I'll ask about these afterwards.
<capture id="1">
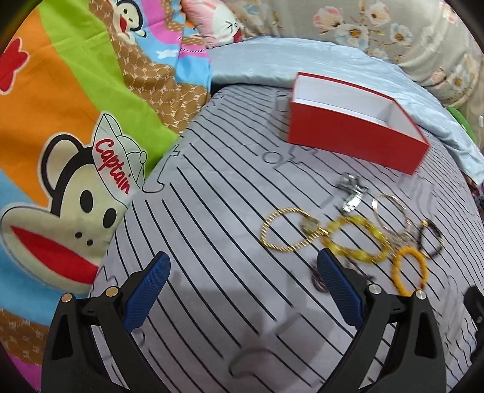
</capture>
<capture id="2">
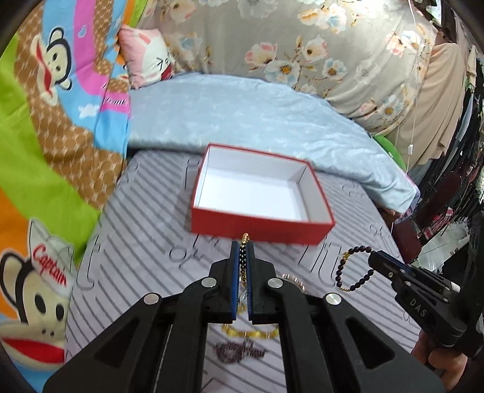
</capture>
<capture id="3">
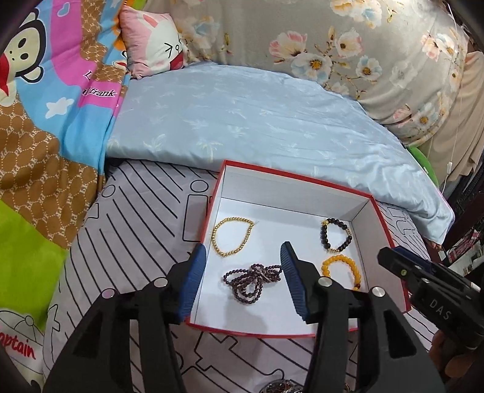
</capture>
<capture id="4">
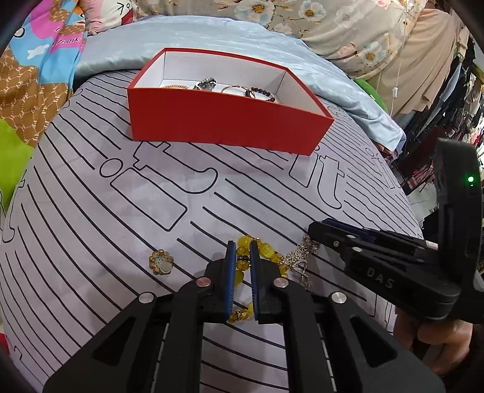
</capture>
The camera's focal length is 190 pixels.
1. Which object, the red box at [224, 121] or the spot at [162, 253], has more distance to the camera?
red box at [224, 121]
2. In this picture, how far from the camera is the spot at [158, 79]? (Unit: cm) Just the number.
23.7
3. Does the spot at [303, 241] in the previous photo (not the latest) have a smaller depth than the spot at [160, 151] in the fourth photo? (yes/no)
No
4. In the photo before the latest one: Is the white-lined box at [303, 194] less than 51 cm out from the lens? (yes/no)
Yes
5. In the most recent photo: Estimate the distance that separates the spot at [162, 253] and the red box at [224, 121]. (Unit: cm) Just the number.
13.6
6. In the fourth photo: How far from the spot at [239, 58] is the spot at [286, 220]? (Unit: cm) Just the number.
28.1
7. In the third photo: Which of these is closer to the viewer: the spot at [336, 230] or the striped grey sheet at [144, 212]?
striped grey sheet at [144, 212]
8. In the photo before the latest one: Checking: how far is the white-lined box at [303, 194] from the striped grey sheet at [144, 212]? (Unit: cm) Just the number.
21.3
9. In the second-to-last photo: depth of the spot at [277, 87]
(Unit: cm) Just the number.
69.0
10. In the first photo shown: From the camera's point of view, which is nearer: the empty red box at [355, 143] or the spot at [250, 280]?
spot at [250, 280]
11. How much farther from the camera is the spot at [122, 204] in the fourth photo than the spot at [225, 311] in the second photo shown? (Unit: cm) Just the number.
7.5
